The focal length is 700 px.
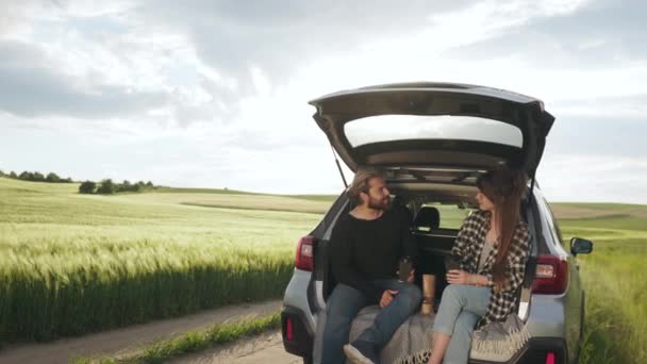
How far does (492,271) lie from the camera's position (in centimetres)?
440

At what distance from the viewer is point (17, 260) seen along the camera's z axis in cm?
830

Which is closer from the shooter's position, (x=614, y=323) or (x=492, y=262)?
(x=492, y=262)

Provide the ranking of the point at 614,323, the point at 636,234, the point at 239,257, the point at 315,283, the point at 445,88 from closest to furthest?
1. the point at 445,88
2. the point at 315,283
3. the point at 614,323
4. the point at 239,257
5. the point at 636,234

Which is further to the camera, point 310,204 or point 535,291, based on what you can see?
point 310,204

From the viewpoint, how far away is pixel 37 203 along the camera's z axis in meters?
36.2

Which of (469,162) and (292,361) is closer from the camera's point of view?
(469,162)

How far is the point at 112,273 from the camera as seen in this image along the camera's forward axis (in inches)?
348

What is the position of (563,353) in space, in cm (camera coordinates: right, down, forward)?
(144, 103, 417)

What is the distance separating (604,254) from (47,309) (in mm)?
17148

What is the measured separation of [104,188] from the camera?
67.6m

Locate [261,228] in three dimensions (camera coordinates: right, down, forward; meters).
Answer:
(-2.57, 1.91, 28.66)

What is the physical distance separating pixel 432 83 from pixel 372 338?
165cm

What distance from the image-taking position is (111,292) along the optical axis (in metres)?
8.77

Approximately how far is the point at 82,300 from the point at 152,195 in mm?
59465

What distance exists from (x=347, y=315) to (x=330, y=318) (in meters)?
0.12

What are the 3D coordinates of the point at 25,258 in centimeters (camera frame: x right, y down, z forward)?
(-360, 92, 838)

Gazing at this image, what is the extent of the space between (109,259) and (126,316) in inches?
31.0

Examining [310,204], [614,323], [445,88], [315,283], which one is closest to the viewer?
[445,88]

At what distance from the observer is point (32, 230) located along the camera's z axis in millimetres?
15125

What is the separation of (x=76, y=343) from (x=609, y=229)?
43.4m

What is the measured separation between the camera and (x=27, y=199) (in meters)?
39.4

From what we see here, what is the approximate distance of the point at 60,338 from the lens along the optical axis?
8.05m
